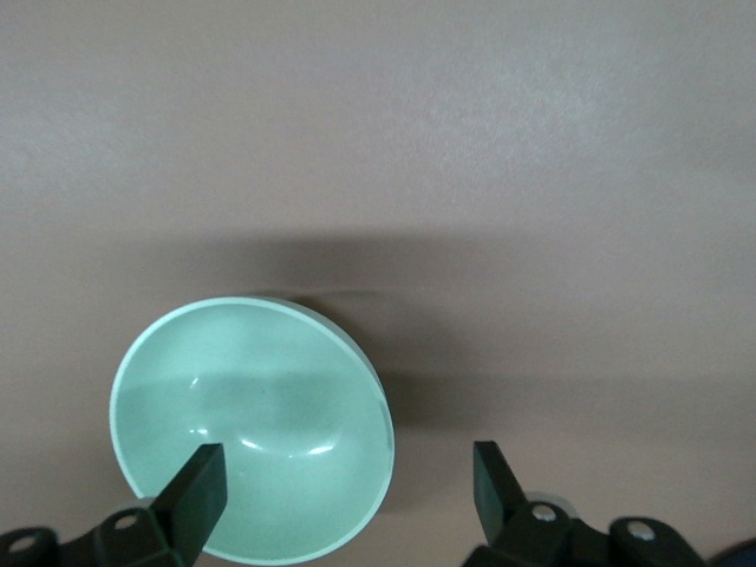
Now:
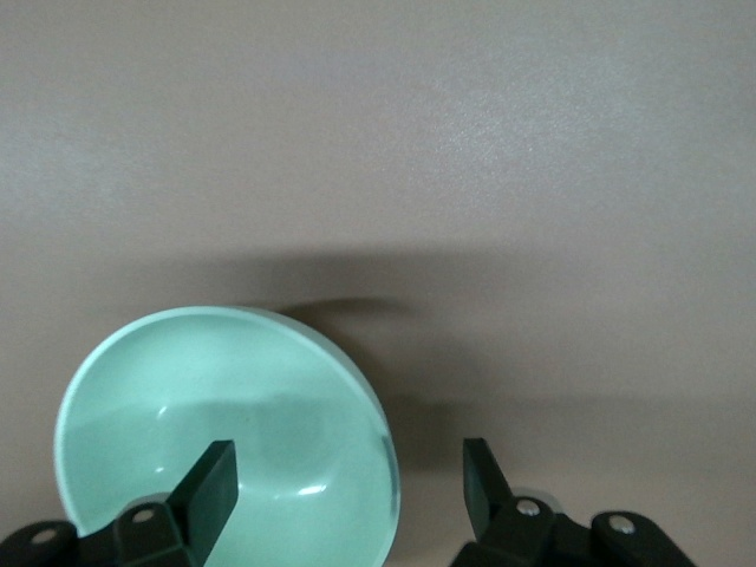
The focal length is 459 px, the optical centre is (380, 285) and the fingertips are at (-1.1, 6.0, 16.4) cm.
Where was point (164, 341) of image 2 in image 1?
[195, 326]
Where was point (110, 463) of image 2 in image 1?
[151, 424]
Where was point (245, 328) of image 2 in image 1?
[265, 315]
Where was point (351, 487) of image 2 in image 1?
[352, 449]
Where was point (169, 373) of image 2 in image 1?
[200, 351]
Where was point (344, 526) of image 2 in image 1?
[347, 480]
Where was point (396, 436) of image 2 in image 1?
[393, 404]
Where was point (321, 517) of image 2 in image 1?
[327, 474]
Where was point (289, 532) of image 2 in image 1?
[299, 486]
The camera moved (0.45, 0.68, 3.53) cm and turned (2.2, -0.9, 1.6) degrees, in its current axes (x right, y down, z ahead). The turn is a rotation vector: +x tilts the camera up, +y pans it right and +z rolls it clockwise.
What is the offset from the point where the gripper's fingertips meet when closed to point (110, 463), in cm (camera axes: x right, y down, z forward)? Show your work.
Match in image 1: (151, 424)
Lens distortion: small
With the camera's turn undone = (151, 424) rotated by (-2.2, 0.9, -1.6) degrees = (161, 449)
Disparity in x = 161 - 110 = 51 px
Pixels from centre = 161 - 380 = -219 px
Depth = (focal length * move right - pixels from centre * move ahead) / disparity = (459 * 0.45 - (-219) * 3.53) / 51 = (206.55 - (-773.07)) / 51 = 979.62 / 51 = 19.2 cm
Right of the camera ≈ -11.5 cm
Down from the camera ≈ 7.6 cm
Offset = (right, down, depth) - fingertips = (-11.5, 7.6, 19.2) - (-1.1, 6.0, 16.4) = (-10.4, 1.6, 2.8) cm
Between the fingers? no
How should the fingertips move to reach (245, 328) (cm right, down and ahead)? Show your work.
Match in image 1: (265, 315)
Lens distortion: small
With the camera's turn undone = (265, 315) rotated by (-2.2, 0.9, -1.6) degrees = (273, 336)
Disparity in x = 273 - 245 = 28 px
Pixels from centre = 273 - 380 = -107 px
Depth = (focal length * move right - pixels from centre * move ahead) / disparity = (459 * 0.45 - (-107) * 3.53) / 28 = (206.55 - (-377.71)) / 28 = 584.26 / 28 = 20.9 cm
Right of the camera = (x - centre x) * depth / focal length = (245 - 380) * 20.9 / 459 = -6.1 cm
Down from the camera = (y - centre y) * depth / focal length = (328 - 285) * 20.9 / 459 = 2.0 cm
Offset = (right, down, depth) - fingertips = (-6.1, 2.0, 20.9) - (-1.1, 6.0, 16.4) = (-5.0, -4.0, 4.5) cm
Between the fingers? no
